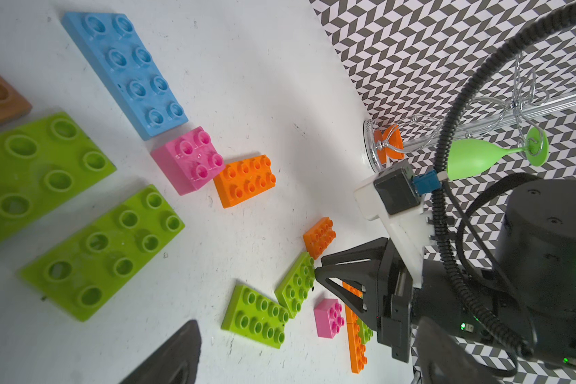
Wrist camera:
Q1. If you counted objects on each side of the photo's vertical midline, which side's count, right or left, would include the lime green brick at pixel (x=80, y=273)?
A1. left

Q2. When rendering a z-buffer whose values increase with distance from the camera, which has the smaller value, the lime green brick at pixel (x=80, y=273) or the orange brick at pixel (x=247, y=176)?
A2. the lime green brick

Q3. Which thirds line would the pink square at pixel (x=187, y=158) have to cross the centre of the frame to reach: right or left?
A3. right

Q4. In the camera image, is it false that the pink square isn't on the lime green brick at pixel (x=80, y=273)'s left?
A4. no

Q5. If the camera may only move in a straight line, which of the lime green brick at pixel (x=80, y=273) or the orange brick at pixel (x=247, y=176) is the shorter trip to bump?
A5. the lime green brick

